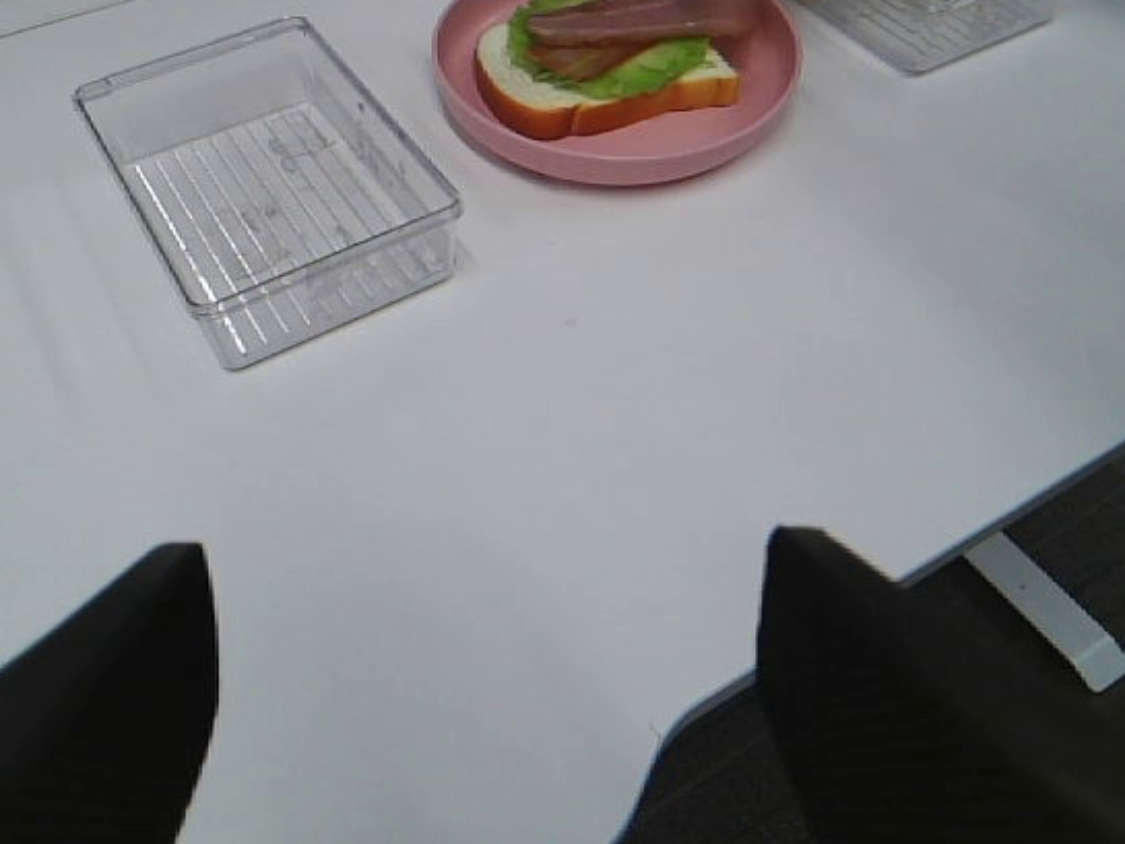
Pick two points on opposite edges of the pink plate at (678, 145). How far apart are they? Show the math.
Real size ≈ 20.5 cm
Edge pixels: (436, 66), (799, 66)
Size in the image = 799 − 436 = 363 px
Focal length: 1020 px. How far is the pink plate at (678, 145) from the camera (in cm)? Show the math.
Distance = focal length × real size ÷ size in the image = 1020 × 20.5 ÷ 363 = 57.6 cm
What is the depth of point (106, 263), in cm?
51.9
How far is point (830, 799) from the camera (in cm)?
10.2
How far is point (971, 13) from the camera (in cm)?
61.4
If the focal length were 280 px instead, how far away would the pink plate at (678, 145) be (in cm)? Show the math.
Distance = focal length × real size ÷ size in the image = 280 × 20.5 ÷ 363 = 15.8 cm
